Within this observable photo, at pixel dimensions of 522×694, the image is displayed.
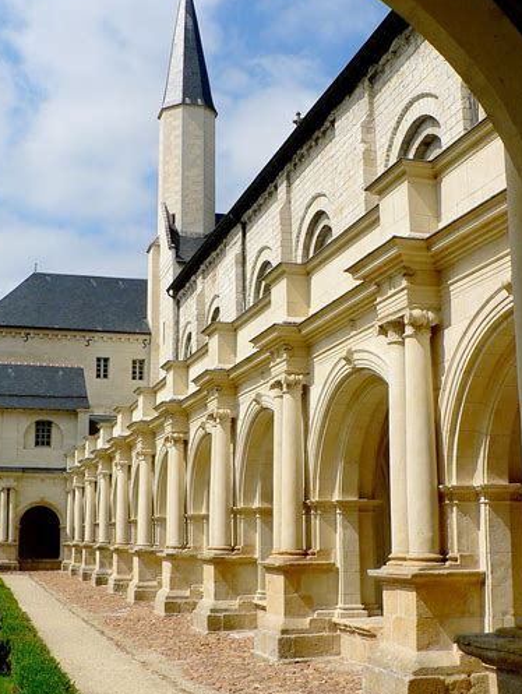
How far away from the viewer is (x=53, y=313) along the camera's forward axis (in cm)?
5625

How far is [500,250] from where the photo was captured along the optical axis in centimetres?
1044

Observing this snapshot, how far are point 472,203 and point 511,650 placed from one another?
735cm

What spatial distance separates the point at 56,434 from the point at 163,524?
77.3ft

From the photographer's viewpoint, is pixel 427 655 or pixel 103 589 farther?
pixel 103 589

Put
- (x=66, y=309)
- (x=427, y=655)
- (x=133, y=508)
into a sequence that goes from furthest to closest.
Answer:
(x=66, y=309) → (x=133, y=508) → (x=427, y=655)

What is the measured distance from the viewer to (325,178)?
1941 cm

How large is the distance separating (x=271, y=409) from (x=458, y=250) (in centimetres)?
736

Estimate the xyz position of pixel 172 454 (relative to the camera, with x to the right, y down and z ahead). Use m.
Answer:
(-2.24, 2.71, 24.17)

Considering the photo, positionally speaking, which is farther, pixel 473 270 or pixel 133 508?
pixel 133 508

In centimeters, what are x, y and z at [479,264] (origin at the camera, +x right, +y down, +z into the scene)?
(246, -93, 1083)

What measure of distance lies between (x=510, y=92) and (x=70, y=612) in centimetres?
2115

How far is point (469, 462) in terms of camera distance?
11.2m

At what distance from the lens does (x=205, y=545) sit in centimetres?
2284

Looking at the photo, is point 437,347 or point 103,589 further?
point 103,589

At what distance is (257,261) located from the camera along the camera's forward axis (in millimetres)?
23935

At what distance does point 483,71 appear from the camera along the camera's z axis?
15.6ft

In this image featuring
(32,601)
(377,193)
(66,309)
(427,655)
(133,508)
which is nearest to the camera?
(427,655)

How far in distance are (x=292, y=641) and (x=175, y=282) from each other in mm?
20826

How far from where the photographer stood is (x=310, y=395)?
15.7m

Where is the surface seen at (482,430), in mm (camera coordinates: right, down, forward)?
(2556, 968, 11143)

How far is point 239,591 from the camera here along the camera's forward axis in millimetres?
19422

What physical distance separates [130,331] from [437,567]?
45.9 metres
